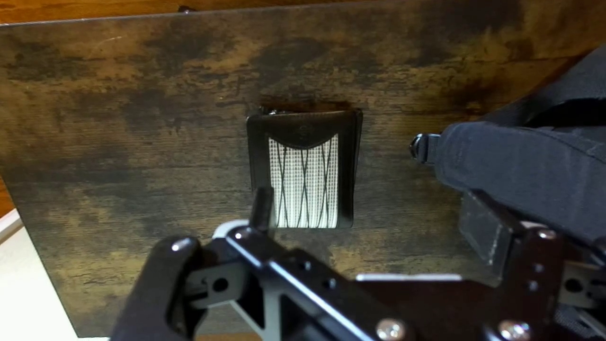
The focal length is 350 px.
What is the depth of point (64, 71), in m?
0.289
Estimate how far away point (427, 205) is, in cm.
34.1
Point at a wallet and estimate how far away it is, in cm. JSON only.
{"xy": [305, 174], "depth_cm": 29.9}
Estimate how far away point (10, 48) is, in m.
0.282
